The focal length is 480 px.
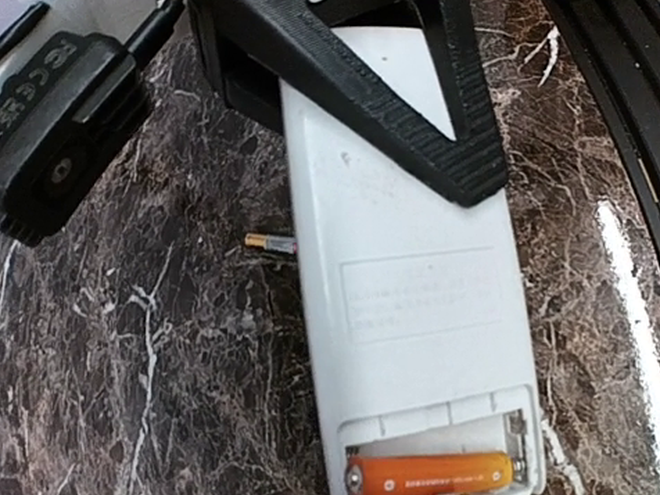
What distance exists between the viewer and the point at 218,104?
38.4 cm

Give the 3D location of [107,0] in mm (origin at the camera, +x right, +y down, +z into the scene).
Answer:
(-60, -66, 107)

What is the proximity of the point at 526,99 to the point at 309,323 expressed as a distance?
241mm

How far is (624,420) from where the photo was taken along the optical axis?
192 millimetres

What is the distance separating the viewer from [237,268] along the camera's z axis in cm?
31.4

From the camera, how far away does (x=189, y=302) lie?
1.054 ft

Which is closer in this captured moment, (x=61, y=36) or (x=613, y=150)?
(x=61, y=36)

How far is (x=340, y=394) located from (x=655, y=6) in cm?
35.2

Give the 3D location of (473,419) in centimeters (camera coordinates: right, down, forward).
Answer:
(3.3, 4.0, 10.3)

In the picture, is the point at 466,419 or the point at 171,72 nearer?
the point at 466,419

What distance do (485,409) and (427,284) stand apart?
0.033 metres

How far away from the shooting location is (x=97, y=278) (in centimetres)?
37.1

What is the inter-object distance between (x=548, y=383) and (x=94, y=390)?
0.320 m

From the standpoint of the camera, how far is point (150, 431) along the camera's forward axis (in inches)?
11.70

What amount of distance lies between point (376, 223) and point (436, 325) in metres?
0.026

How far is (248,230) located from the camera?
32.1cm

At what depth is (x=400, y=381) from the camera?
10.0cm

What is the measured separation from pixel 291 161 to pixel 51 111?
5.8 cm

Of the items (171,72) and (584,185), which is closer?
(584,185)

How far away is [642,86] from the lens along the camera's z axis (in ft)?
0.804

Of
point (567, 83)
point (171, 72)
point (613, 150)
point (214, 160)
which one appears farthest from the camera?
point (171, 72)

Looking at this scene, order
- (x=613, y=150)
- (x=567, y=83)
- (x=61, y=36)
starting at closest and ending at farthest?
1. (x=61, y=36)
2. (x=613, y=150)
3. (x=567, y=83)

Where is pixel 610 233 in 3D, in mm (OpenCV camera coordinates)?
(152, -9, 227)
